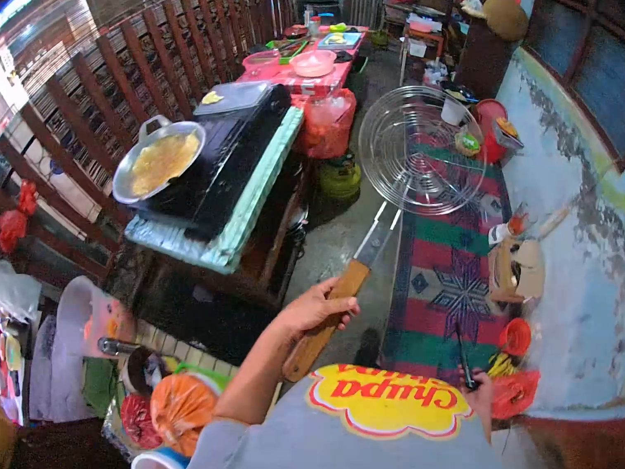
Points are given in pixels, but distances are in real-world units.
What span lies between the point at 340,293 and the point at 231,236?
432mm

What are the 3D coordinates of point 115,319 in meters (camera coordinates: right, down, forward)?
(-0.751, 0.314, 0.706)

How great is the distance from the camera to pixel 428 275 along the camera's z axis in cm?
128.7

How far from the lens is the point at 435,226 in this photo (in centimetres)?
144.2

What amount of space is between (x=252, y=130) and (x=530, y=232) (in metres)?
1.462

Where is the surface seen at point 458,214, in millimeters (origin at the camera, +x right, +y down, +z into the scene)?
(958, -136, 1468)

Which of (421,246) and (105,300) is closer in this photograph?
(105,300)

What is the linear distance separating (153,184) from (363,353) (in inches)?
45.16

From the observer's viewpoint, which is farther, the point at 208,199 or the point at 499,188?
the point at 499,188

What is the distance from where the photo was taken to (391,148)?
0.471 m

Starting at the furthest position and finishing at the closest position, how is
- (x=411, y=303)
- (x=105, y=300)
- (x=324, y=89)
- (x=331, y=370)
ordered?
(x=411, y=303), (x=324, y=89), (x=105, y=300), (x=331, y=370)

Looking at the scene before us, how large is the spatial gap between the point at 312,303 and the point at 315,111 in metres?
0.918

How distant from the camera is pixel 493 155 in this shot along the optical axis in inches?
60.47

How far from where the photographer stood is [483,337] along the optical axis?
100.7 centimetres

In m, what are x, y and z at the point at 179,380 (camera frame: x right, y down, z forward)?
(-0.321, 0.347, 0.474)

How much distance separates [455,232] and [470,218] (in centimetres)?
18.6

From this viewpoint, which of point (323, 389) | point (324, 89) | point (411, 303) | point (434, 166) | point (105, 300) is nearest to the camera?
point (323, 389)

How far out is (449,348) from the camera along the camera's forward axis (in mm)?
1039

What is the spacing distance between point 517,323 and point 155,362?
166.2cm

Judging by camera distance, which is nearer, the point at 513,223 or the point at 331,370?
the point at 331,370

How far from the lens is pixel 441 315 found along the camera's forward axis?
116.8 cm

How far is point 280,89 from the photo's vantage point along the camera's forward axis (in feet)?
3.005

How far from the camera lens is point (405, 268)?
4.376 feet
